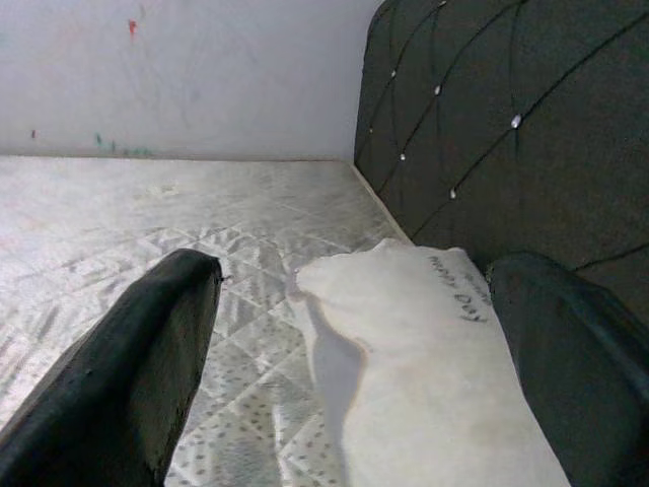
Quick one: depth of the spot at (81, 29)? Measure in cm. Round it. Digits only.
116
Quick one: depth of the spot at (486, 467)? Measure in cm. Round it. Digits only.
35
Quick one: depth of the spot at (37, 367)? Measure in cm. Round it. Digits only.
59
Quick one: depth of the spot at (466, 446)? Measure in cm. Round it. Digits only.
37
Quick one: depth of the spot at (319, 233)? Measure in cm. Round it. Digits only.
100
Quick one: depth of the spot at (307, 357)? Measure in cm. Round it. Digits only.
66
